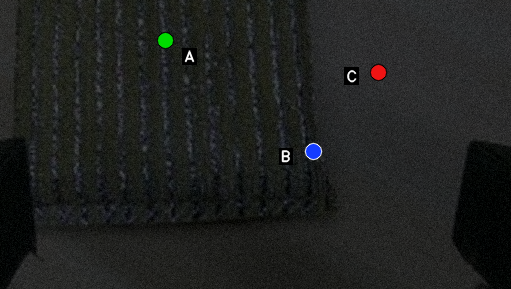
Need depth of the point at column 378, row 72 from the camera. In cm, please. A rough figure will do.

16 centimetres.

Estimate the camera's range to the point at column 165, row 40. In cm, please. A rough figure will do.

16 centimetres.

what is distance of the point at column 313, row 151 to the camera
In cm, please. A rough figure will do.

15 centimetres.

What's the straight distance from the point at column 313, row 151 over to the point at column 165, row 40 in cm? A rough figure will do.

6 centimetres.

